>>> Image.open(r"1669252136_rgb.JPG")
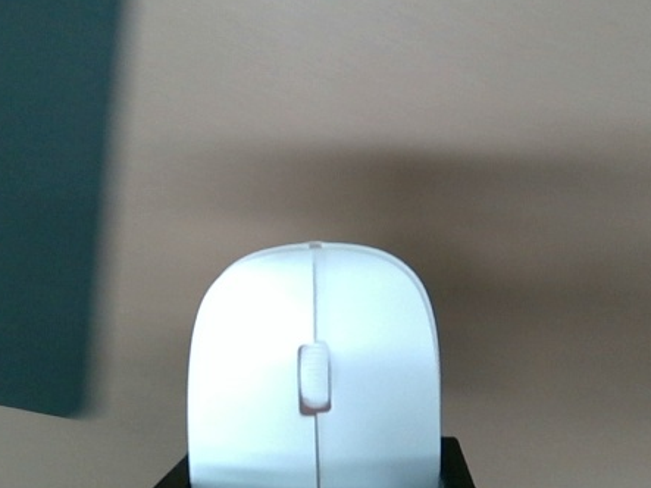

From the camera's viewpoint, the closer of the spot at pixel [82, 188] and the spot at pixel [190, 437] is the spot at pixel [190, 437].
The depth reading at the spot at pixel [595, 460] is 27.8 centimetres.
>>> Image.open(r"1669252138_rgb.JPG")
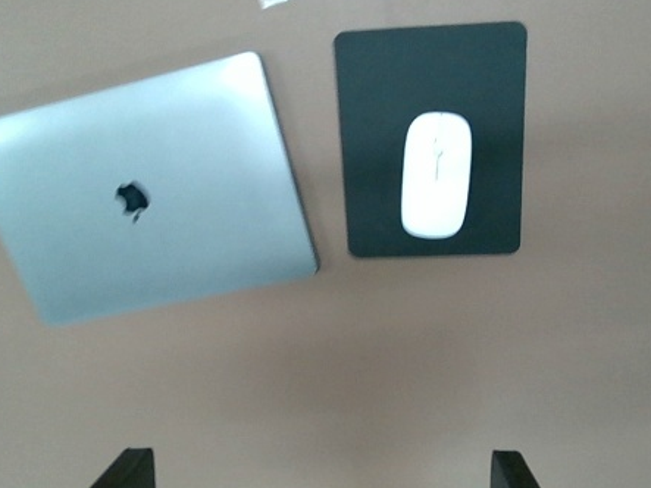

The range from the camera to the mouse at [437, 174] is 50.9 centimetres.
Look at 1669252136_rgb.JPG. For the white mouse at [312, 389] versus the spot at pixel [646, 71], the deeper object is the spot at pixel [646, 71].
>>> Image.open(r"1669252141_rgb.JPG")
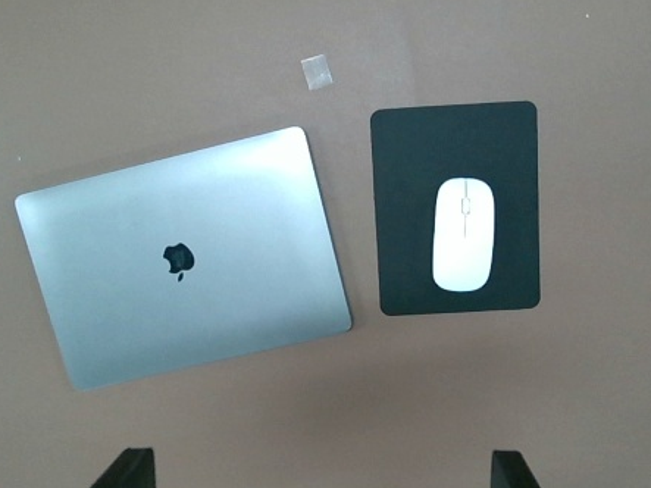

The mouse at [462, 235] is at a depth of 56.0 centimetres.
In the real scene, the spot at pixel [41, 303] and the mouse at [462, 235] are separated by 44.3 centimetres, point to point.
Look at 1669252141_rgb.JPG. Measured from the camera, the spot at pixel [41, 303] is 61.4 centimetres away.
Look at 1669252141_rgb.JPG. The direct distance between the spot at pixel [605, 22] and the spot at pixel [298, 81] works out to 29.9 centimetres.
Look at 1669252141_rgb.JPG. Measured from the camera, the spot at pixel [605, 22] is 52.6 centimetres away.
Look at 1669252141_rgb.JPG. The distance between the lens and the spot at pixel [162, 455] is 62.6 centimetres.
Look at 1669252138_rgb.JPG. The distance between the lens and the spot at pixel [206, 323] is 60.2 centimetres.
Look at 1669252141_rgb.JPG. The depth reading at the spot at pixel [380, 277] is 57.8 centimetres.
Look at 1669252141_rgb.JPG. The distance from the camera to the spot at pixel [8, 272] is 61.3 centimetres.
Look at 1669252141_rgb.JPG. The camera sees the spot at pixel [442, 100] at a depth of 54.9 centimetres.
